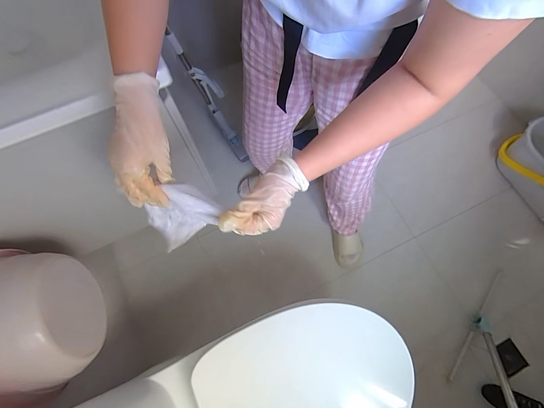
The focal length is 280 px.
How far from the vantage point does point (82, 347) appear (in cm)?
53.5

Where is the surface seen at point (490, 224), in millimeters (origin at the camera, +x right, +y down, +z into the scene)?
(970, 90, 1263)

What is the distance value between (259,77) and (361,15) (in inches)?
14.82

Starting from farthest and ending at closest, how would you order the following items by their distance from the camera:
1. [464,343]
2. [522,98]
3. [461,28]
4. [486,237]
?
[522,98] > [486,237] > [464,343] > [461,28]

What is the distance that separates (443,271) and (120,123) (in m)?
1.278

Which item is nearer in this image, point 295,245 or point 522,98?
point 295,245

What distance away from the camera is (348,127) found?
358mm

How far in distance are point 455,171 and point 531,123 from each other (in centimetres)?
31.8

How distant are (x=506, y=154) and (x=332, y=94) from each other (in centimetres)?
117.6

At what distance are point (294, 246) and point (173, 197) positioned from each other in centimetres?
82.7

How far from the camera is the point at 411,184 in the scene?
1.329 m

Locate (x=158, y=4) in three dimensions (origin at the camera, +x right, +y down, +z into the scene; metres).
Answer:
(-0.145, -0.255, 0.364)

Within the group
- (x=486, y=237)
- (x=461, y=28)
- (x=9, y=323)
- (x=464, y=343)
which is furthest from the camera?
(x=486, y=237)

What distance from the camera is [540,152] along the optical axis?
1118mm

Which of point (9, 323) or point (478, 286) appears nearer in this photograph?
point (9, 323)

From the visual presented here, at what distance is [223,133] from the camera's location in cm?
127.8

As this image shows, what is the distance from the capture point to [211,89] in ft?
3.415

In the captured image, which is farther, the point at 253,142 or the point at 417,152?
the point at 417,152

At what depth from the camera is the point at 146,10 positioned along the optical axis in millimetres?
356

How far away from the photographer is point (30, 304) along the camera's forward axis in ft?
1.567

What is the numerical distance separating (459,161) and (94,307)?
1526 millimetres

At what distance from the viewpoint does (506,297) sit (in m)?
1.204

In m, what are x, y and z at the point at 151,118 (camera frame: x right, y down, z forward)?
(-0.152, -0.107, 0.359)
